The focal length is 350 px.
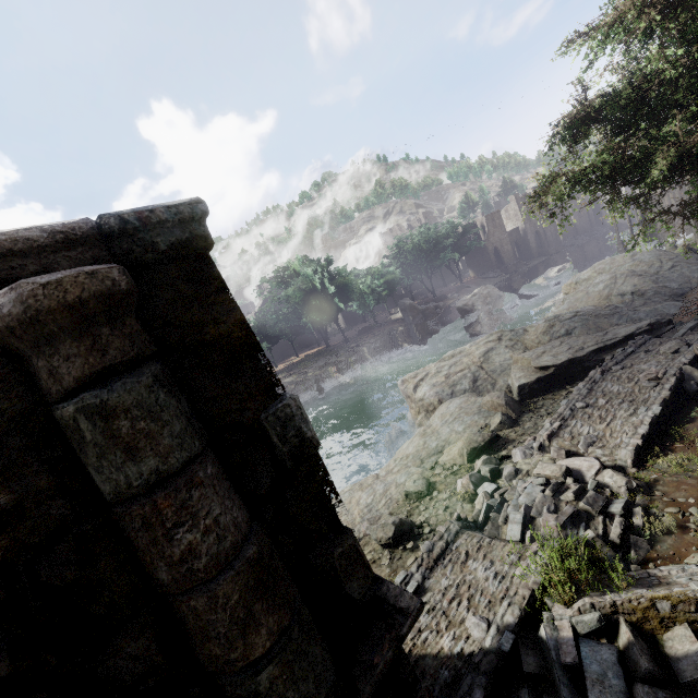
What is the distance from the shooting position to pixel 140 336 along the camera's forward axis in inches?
79.5

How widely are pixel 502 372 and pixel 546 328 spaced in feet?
9.37

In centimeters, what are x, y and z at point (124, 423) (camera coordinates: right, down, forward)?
(-120, 40, 186)

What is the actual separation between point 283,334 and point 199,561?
153 ft

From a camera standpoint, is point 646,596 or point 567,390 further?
point 567,390

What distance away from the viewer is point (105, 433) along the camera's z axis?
182cm

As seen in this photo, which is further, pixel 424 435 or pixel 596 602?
pixel 424 435

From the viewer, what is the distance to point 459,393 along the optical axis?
1562 cm

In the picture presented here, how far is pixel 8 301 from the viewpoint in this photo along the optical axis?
64.2 inches

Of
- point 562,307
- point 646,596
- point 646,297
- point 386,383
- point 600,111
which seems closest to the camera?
point 646,596

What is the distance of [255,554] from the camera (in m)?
2.20

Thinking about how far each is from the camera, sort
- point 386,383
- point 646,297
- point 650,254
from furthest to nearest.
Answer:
1. point 386,383
2. point 650,254
3. point 646,297

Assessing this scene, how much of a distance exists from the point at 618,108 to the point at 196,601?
15.8m

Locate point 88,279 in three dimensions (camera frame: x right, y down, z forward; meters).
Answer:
(-1.32, -0.35, 1.77)

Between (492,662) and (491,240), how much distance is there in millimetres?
68444

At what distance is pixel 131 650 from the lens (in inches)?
78.6

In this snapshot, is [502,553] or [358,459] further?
[358,459]

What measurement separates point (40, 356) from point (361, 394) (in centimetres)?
2796

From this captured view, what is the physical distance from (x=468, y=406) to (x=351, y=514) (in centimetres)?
604

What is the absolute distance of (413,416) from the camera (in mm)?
17750

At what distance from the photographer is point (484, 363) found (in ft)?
53.7

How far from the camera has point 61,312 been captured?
1.70m

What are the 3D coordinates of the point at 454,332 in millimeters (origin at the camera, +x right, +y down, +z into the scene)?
(11130, -1788, 36906)
